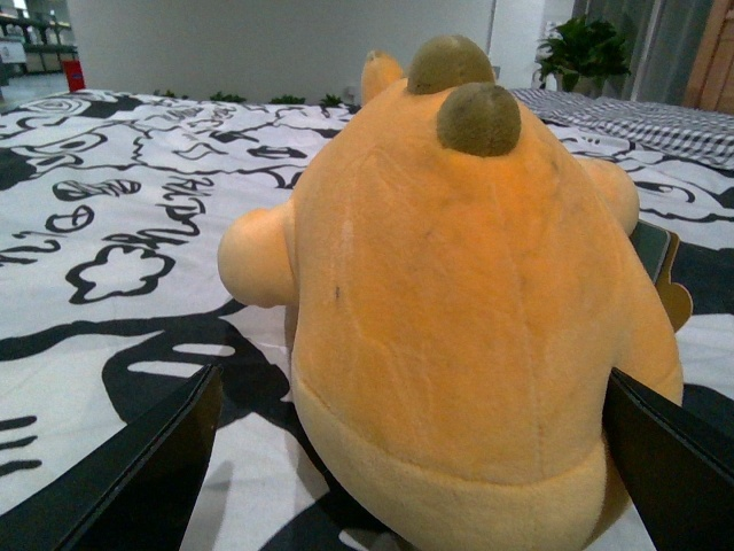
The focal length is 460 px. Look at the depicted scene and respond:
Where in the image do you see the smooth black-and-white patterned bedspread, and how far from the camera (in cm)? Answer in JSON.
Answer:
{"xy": [104, 207], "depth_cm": 40.8}

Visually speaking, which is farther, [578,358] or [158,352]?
[158,352]

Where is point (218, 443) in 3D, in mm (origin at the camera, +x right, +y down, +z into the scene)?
(-54, 60, 166)

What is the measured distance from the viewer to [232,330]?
0.785 feet

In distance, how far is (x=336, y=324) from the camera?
0.339 ft

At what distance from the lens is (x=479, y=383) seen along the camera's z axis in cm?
8.6

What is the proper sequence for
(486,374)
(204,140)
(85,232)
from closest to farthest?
(486,374) < (85,232) < (204,140)

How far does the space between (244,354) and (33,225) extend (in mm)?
275

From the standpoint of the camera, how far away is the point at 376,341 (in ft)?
0.313

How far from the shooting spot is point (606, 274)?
96 millimetres

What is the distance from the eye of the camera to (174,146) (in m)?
0.683

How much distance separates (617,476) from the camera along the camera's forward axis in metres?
0.093

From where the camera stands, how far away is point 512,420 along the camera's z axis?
0.085 m

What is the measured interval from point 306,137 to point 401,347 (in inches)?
29.85

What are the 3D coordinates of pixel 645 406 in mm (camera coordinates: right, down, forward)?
(51, 23, 83)

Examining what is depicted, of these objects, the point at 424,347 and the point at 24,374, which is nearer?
the point at 424,347

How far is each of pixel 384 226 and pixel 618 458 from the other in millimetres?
66

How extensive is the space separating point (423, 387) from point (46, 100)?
125.7 centimetres
